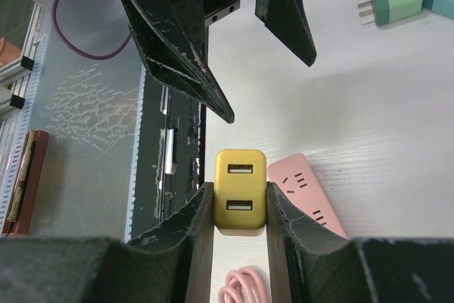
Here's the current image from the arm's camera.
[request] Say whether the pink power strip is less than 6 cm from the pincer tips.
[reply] No.
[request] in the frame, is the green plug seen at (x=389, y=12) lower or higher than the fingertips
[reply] In the frame, the green plug seen at (x=389, y=12) appears higher than the fingertips.
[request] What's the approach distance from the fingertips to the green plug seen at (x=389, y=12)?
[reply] 22.7 cm along the approach axis.
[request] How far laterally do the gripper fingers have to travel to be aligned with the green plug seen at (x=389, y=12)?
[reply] For the green plug seen at (x=389, y=12): 16.0 cm to the right.
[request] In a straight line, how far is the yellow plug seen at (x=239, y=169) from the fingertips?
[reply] 1.5 cm away.
